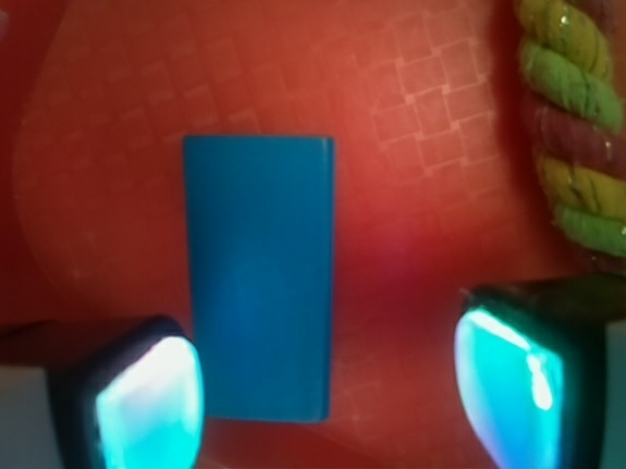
Before I pick it up, is the blue block wider than 60 millimeters? Reply YES or NO.

NO

depth of the blue block
Answer in millimetres.

74

